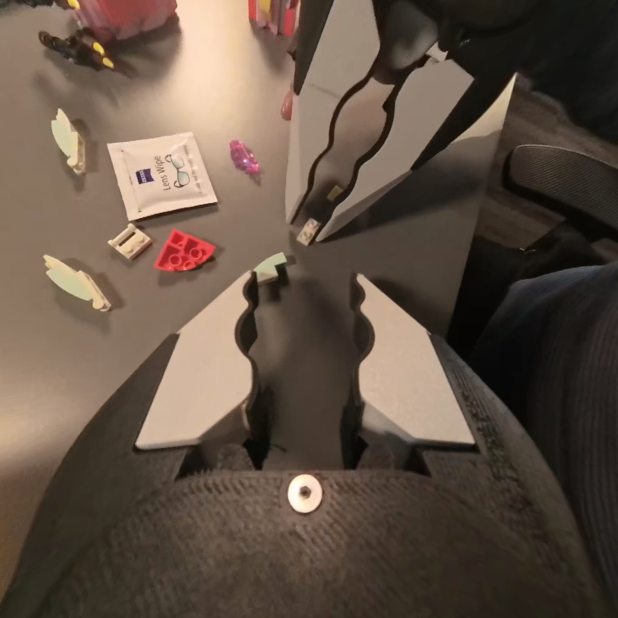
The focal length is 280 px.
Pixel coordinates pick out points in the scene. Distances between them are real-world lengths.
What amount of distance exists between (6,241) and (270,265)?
13.6cm

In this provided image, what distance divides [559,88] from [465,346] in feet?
0.699

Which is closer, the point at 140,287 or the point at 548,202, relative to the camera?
the point at 140,287

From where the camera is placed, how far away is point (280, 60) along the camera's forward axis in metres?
0.209

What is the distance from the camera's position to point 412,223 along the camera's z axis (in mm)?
196

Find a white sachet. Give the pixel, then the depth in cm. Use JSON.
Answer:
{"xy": [162, 175], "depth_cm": 16.6}

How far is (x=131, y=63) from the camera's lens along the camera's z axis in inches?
7.22

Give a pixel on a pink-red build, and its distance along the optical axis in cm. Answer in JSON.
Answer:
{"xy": [120, 2], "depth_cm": 16.7}

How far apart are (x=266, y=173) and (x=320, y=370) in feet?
0.433

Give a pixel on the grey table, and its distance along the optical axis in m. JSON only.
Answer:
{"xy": [49, 349], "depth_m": 0.135}

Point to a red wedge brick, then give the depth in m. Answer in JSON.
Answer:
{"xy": [183, 251], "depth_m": 0.154}

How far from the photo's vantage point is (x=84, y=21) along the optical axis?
0.560ft

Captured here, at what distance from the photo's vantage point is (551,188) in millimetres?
327

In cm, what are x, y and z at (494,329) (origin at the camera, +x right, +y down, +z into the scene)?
(17.0, 1.9, 25.5)

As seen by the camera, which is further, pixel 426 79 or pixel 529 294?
pixel 529 294

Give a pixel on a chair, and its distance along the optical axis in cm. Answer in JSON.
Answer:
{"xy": [568, 188], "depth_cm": 32.9}

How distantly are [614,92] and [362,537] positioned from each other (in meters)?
0.310

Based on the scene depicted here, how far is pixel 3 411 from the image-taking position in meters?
0.126

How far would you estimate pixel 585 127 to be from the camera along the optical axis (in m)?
0.224

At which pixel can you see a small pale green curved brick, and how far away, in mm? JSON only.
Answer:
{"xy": [269, 269], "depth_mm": 159}

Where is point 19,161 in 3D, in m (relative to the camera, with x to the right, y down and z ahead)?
(-0.163, -0.083, 0.154)

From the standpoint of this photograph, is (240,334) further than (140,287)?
No

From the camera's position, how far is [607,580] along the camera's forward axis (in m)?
0.143
